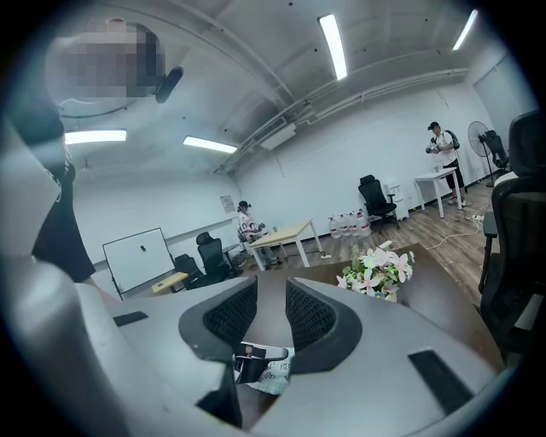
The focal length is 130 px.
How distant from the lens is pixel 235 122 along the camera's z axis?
2.688 metres

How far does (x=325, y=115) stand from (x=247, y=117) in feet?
6.056

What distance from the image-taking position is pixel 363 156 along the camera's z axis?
250.0 cm

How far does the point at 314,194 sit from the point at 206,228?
311.1 cm

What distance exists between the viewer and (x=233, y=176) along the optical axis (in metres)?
4.712

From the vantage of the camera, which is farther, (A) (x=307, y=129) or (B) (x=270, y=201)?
(B) (x=270, y=201)

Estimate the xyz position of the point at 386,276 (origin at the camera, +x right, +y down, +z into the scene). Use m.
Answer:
(0.297, 0.157, 0.250)

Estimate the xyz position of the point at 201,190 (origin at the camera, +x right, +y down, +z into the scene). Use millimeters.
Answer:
(-2085, -740, 3482)

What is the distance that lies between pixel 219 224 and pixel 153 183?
2.097 metres

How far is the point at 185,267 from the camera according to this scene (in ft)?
8.224

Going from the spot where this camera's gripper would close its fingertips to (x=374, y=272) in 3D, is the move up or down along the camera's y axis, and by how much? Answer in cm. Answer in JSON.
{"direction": "down", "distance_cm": 9.9}

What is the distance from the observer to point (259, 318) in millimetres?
469

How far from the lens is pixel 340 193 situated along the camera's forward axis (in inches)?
116.78

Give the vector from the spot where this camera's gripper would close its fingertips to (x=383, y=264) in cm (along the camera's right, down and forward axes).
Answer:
(28.7, 6.9, 14.7)

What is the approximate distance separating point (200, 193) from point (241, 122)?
87.79 inches

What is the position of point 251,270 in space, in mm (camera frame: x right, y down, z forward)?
(-573, 1469, 3294)

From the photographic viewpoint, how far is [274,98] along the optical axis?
222.4 cm

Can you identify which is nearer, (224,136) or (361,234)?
(361,234)

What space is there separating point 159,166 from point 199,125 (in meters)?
1.466

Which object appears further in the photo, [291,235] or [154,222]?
[154,222]

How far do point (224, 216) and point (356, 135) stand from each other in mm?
4268

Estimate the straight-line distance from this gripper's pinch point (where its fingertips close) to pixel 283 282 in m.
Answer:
0.692

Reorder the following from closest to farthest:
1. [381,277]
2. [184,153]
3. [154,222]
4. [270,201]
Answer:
[381,277], [154,222], [184,153], [270,201]

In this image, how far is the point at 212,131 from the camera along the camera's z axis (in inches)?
102.91

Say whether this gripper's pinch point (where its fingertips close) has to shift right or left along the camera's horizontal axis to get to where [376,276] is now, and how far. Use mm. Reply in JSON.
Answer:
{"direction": "right", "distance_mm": 275}

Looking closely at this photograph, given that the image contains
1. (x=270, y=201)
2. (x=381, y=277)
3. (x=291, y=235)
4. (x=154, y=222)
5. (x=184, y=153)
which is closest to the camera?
(x=381, y=277)

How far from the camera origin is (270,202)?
4066 millimetres
